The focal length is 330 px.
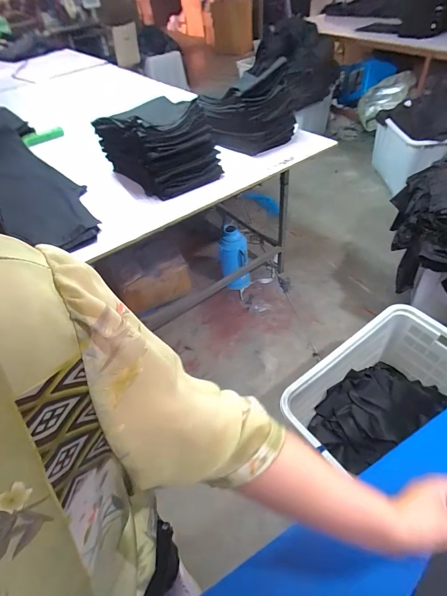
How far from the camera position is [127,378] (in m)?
0.209

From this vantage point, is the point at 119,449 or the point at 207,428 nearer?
the point at 119,449

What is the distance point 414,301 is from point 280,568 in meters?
1.400

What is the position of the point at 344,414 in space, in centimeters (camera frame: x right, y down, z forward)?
(47.8, 46.0, 129.7)

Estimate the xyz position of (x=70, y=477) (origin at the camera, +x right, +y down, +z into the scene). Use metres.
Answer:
(-0.088, 0.103, 0.189)

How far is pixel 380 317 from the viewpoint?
127.0 cm

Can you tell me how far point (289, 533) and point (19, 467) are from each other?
460 mm

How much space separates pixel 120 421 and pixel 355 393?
1302 millimetres

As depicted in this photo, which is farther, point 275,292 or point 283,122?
point 275,292

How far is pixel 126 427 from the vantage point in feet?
0.720

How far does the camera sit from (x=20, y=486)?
17.0 cm

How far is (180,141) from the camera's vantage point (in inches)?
40.59

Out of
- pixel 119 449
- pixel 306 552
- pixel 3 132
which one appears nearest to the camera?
pixel 119 449

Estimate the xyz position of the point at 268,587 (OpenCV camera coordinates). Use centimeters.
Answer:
(6.2, 40.0, 45.2)

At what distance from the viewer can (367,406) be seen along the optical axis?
128.9cm

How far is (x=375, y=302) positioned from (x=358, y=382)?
62.7 cm

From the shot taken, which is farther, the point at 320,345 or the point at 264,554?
the point at 320,345

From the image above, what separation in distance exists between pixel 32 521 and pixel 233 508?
1195 millimetres

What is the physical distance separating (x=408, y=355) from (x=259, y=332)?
0.674 meters

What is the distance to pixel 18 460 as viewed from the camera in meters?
0.167

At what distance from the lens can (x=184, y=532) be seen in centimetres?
104.1

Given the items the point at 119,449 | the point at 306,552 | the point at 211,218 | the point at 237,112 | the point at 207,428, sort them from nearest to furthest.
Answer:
the point at 119,449 < the point at 207,428 < the point at 306,552 < the point at 237,112 < the point at 211,218

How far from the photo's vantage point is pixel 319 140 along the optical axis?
1.326 meters
